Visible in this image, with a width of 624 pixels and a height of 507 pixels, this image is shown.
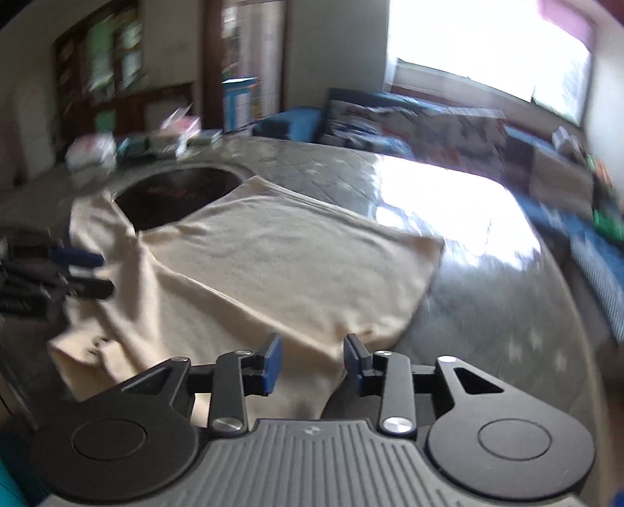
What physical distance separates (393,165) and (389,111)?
1.440 metres

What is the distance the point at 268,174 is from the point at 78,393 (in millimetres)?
416

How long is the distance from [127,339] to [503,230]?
49.2cm

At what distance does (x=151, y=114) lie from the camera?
209.5cm

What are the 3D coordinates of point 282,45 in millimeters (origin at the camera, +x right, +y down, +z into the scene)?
(-230, -1742, 1733)

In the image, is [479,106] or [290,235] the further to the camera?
[479,106]

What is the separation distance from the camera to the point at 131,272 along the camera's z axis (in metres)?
0.240

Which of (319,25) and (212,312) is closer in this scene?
(212,312)

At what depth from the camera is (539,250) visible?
0.344 meters

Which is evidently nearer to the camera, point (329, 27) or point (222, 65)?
point (329, 27)

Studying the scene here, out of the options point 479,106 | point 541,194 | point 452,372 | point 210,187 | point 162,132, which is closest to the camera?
point 452,372

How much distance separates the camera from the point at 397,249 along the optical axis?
1.012 ft

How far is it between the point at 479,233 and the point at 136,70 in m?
3.270

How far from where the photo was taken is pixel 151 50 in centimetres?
188.3

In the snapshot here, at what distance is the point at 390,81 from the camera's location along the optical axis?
2.153 m

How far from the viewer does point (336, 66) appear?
1.748 meters

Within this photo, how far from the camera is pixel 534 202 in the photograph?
1402mm

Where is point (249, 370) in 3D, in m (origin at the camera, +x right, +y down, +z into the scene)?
(-0.023, 0.036, 0.098)

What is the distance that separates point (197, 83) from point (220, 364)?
279.7cm

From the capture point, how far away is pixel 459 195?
1.513ft

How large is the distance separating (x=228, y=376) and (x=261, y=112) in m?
4.619

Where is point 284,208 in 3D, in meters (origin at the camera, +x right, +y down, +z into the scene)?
(-0.036, -0.080, 0.366)

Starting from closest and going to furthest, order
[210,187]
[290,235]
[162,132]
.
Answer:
[290,235] → [210,187] → [162,132]
